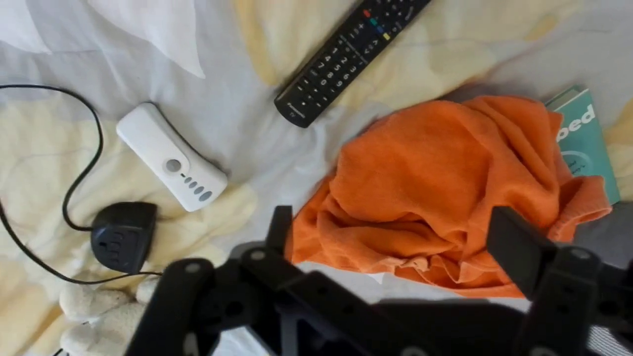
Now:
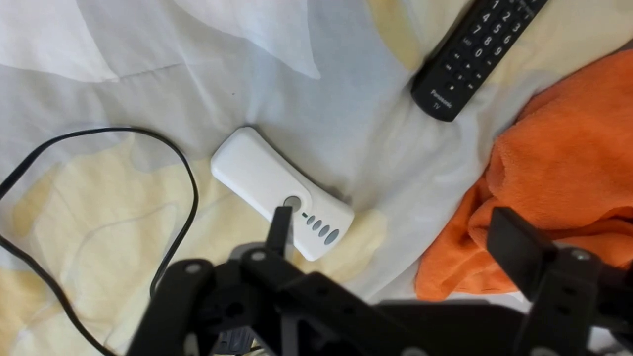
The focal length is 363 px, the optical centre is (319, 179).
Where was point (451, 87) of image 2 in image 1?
[303, 103]
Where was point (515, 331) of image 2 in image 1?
on the gripper
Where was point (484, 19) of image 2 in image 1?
[327, 59]
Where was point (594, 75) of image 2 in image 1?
[410, 114]
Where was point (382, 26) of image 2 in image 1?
[251, 50]
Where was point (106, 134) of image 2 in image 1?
[40, 90]
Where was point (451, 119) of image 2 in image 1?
[305, 126]
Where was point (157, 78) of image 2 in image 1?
[80, 58]
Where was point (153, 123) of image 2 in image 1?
[76, 88]
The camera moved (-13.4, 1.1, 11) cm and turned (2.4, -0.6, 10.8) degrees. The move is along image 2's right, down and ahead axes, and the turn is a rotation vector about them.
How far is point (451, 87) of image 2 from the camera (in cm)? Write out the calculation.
Match in image 1: (303, 103)
Lens distortion: small
With the camera's turn undone = (303, 103) rotated by (-2.4, 0.6, -10.8) degrees = (294, 123)
Parallax in x = 294 - 451 = -157 px
Pixels from centre = 294 - 319 = -25 px
Depth = (focal length * move right - pixels from centre * move ahead) / parallax = (363 * (-13.4) - (-25) * 11) / (-157) = (-4864.2 - (-275)) / (-157) = -4589.2 / (-157) = 29.2 cm
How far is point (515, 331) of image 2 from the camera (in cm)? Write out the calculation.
Match in image 1: it moves with the camera, so can't triangulate
Depth ≈ 8.4 cm
